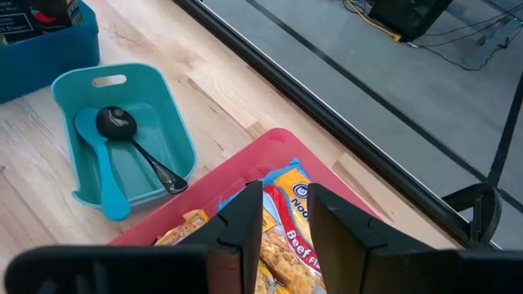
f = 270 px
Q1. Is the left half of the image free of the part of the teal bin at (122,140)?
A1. No

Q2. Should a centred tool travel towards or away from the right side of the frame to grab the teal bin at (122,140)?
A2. Away from

